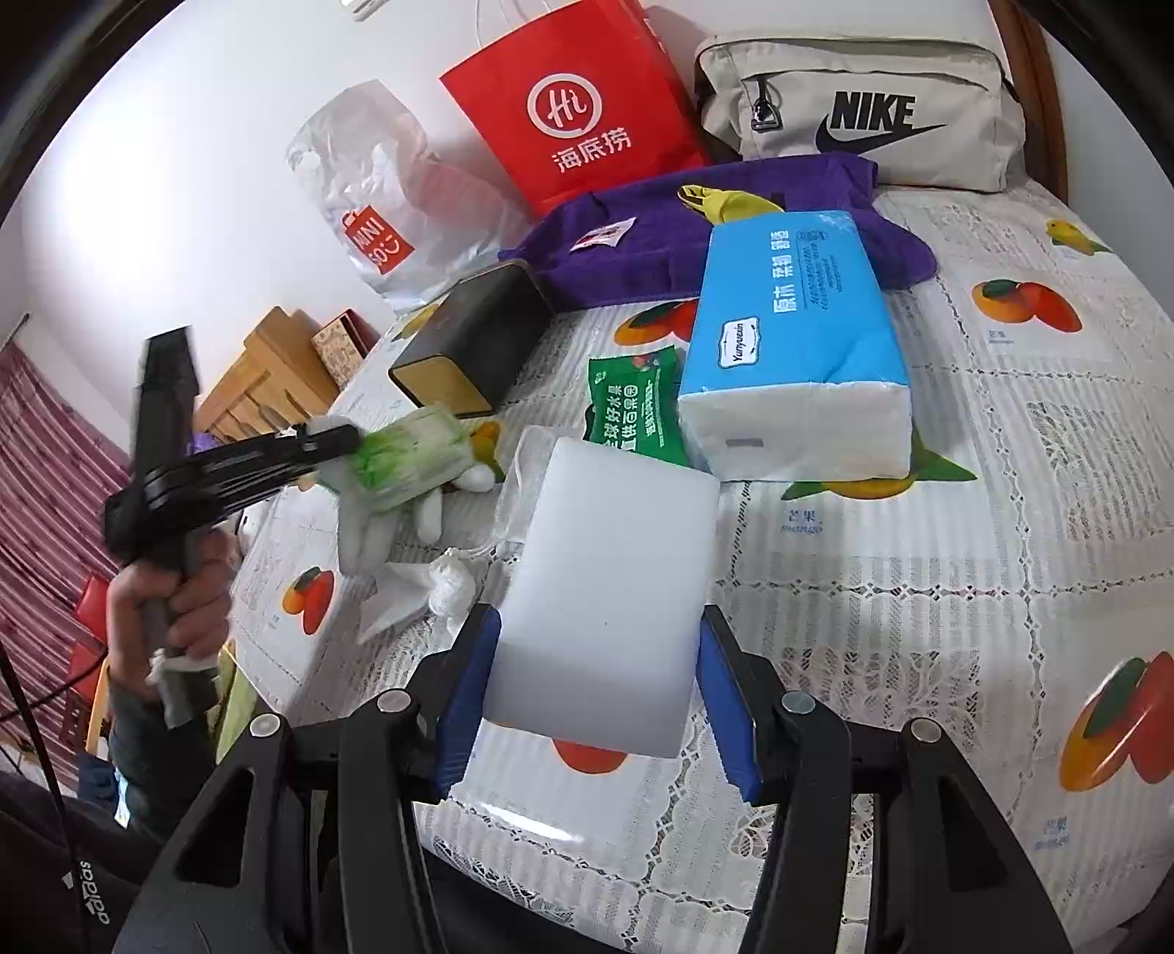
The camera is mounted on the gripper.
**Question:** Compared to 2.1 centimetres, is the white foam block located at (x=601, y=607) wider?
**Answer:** yes

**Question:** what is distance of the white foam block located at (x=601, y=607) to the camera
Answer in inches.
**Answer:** The depth is 4.3 inches.

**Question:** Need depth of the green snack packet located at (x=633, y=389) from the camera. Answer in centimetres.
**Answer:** That's 24.5 centimetres.

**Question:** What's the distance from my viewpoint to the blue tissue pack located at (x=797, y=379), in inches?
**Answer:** That's 5.5 inches.

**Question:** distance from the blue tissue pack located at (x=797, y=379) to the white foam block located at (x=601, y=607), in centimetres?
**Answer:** They're about 10.0 centimetres apart.

